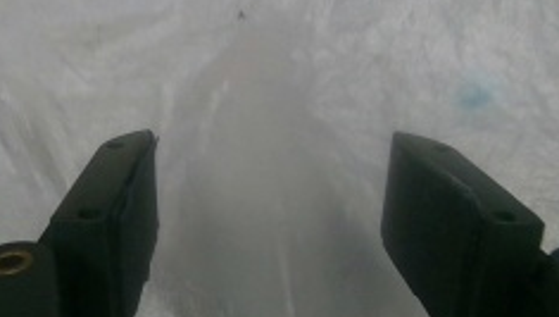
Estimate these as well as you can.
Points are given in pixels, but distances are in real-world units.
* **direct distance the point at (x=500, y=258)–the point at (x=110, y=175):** 2.3 inches
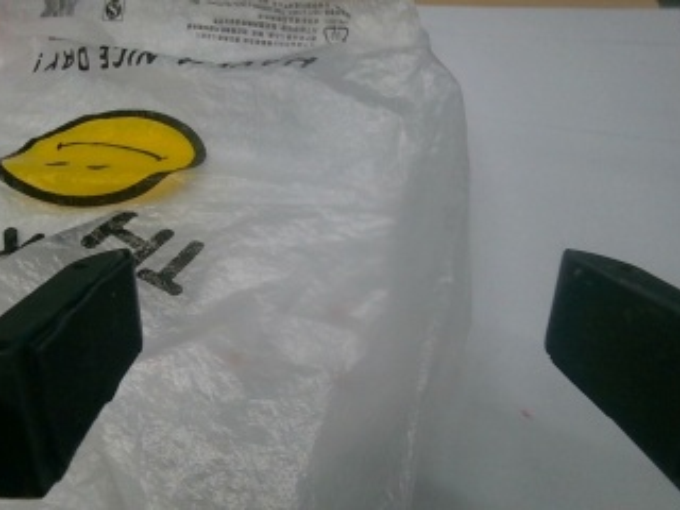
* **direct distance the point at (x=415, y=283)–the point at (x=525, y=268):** 1.6 inches
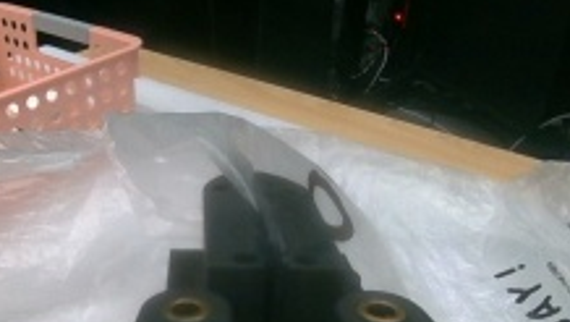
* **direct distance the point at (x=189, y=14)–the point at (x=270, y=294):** 59.8 inches
